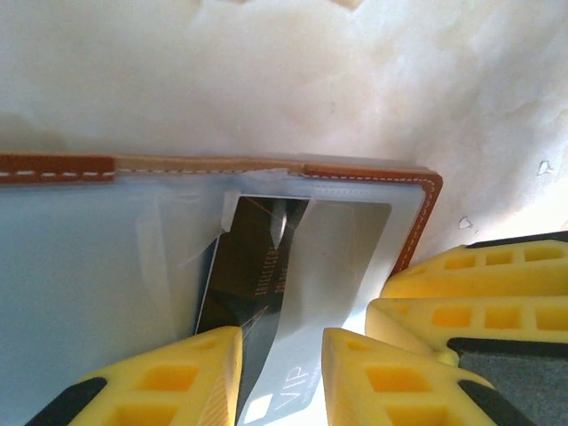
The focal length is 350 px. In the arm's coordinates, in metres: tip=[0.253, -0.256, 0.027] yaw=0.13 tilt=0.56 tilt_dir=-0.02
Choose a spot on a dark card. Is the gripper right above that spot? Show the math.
Dark card: at (253, 275)
Going straight down, the gripper lands at: (262, 319)
Gap right in the image ≈ -0.002 m
Gap up in the image ≈ 0.016 m
Image right, in the arm's axes = (cos(yaw), sin(yaw)) = (cos(0.13), sin(0.13)) = (0.992, 0.130)
Image up, in the arm's axes = (-sin(yaw), cos(yaw)) = (-0.130, 0.992)
Move = gap right × image right + gap up × image up = -0.002 × (0.992, 0.130) + 0.016 × (-0.130, 0.992) = (-0.004, 0.016) m
Goal = tip + move = (0.253, -0.256) + (-0.004, 0.016) = (0.249, -0.240) m
Length of the move = √((-0.004)² + 0.016²) = 0.016 m
Lined up (within 0.02 m)? 0.016 < 0.02, so yes
